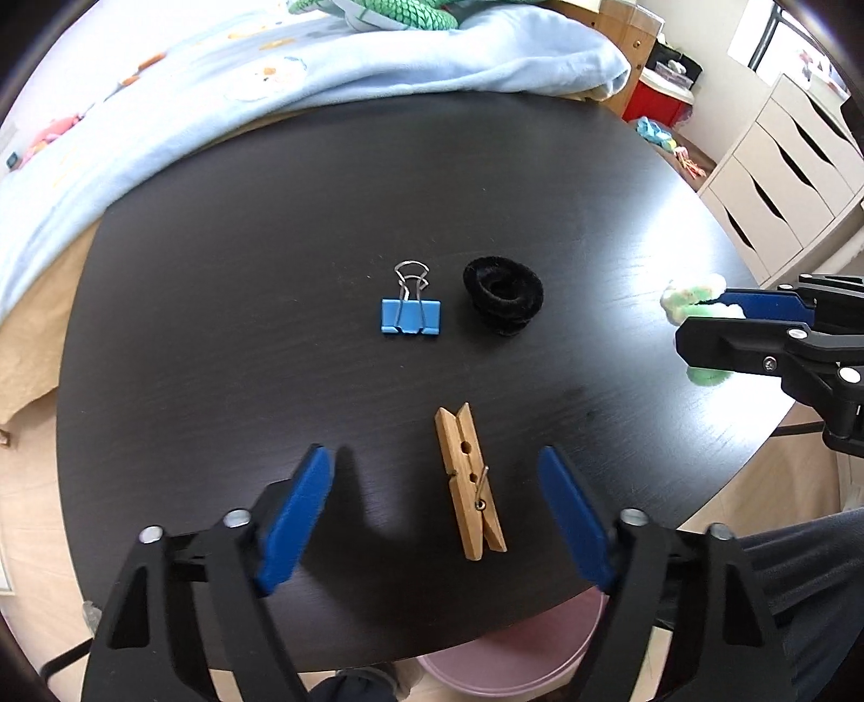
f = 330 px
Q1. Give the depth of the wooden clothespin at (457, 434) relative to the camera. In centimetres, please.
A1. Along the camera's viewing axis, the wooden clothespin at (457, 434) is 12.4cm out.

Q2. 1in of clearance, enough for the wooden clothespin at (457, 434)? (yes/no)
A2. Yes.

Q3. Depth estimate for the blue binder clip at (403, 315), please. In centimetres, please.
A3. From the lens, the blue binder clip at (403, 315) is about 14.5cm away.

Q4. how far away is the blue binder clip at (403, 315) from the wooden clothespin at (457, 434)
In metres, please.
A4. In the real scene, the wooden clothespin at (457, 434) and the blue binder clip at (403, 315) are separated by 0.057m, point to point.

